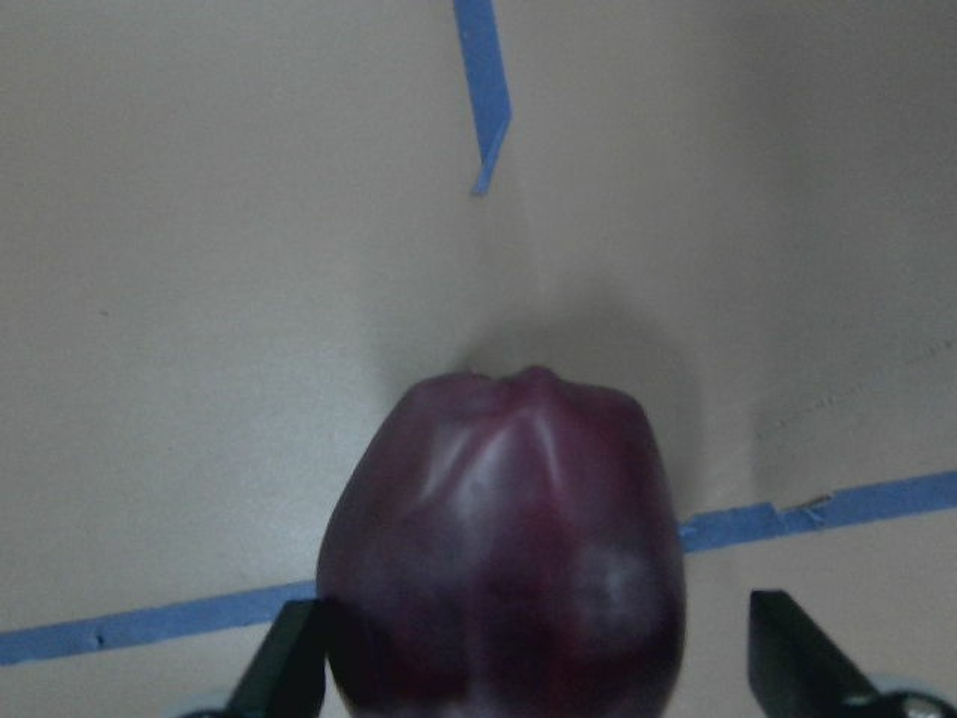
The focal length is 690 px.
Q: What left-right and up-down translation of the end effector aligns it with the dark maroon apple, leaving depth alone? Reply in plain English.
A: Just 0.3 in to the left and 0.7 in up.
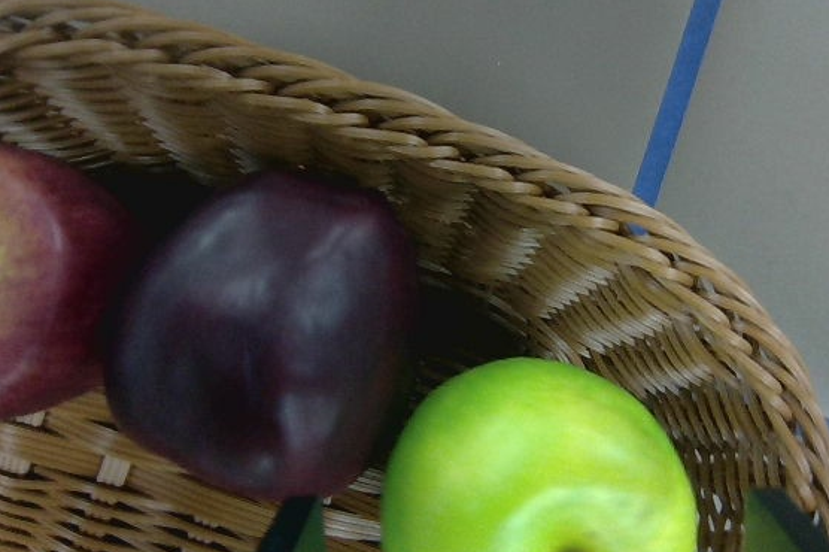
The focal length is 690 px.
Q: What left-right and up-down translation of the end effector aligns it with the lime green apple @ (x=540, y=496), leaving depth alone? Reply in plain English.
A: Just 0.1 in to the right and 0.1 in up.
